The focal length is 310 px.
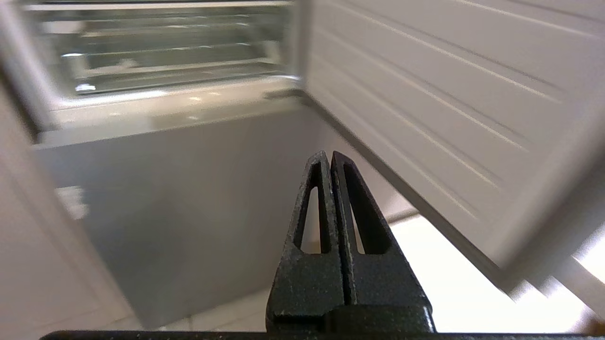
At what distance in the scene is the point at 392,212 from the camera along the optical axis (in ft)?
4.411

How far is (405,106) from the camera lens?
1.387ft

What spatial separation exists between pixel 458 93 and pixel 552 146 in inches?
4.29

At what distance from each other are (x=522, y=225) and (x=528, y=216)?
14 millimetres

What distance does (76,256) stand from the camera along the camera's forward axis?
2.664ft

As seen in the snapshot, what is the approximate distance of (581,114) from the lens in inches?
10.16

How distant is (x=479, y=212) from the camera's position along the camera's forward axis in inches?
14.66

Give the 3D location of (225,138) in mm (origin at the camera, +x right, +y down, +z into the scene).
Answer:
(-180, -75, 693)

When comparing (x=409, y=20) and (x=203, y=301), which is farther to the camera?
(x=203, y=301)

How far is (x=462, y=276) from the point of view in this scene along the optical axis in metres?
1.287

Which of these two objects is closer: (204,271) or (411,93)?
(411,93)

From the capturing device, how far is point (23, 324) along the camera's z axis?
87.4 centimetres

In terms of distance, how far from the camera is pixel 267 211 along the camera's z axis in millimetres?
896

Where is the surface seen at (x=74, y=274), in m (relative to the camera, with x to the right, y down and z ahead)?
(-0.644, 0.287, 0.841)

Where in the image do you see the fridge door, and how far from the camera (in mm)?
[449,94], 359 mm

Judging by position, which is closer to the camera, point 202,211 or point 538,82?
point 538,82

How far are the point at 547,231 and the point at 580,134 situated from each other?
10.7 centimetres

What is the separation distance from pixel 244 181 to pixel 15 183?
19.09 inches
